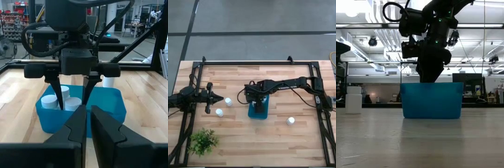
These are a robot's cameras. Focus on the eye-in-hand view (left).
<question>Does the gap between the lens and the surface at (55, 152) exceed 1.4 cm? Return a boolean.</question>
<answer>true</answer>
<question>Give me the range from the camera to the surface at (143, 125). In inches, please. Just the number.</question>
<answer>15.3</answer>
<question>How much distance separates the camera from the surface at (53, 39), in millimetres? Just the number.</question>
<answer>1241</answer>
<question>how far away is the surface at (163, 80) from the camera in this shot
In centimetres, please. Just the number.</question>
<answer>71.1</answer>
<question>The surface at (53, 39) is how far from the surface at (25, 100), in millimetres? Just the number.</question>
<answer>873</answer>
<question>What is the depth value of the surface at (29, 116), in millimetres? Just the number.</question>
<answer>400</answer>
